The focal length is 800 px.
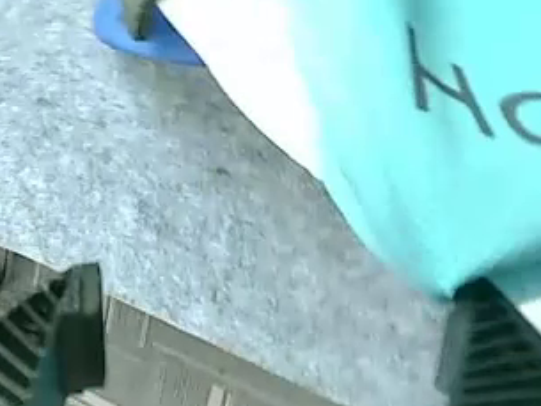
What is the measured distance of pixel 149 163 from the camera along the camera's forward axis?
0.36m

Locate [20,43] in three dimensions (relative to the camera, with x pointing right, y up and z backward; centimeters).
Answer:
(-12.7, 8.2, -39.3)

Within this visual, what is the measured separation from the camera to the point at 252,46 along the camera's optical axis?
0.26 meters

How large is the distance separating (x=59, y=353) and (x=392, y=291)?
0.22 metres

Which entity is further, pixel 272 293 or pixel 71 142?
pixel 71 142

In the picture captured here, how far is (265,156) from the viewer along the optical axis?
0.33m

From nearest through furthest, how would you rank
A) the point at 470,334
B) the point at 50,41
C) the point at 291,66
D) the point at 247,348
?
1. the point at 470,334
2. the point at 291,66
3. the point at 247,348
4. the point at 50,41

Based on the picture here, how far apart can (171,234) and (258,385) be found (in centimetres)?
86.4

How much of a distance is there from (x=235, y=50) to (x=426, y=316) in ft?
0.41

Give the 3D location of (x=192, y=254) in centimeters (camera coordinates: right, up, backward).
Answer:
(-3.4, -2.3, -35.6)

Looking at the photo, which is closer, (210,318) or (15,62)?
(210,318)

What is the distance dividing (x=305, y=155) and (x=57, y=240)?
0.17 metres

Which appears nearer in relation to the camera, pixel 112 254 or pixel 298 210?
pixel 298 210

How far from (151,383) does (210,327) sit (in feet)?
3.16

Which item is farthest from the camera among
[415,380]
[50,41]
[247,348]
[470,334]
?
[50,41]

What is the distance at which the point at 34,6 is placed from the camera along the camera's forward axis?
38.5cm

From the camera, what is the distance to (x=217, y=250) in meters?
0.35

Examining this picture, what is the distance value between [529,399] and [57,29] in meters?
0.33

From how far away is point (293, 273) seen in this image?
33.4 centimetres

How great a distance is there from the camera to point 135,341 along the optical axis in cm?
127.8

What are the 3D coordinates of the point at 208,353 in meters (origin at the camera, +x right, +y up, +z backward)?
(-0.094, -0.226, -1.217)

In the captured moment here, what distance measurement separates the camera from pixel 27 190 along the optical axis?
1.323 feet

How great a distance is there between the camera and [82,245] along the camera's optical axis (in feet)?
1.27
